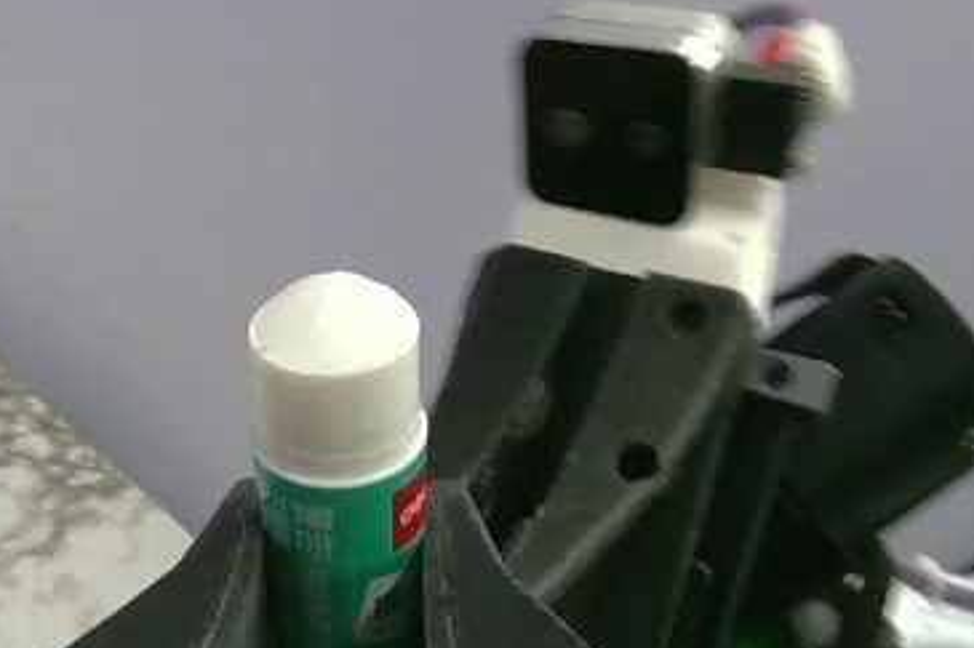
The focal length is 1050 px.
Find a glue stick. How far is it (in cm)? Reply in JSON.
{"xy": [337, 414], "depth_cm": 10.5}
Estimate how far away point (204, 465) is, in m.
0.842
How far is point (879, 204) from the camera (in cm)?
68.5
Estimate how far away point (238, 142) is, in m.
0.752
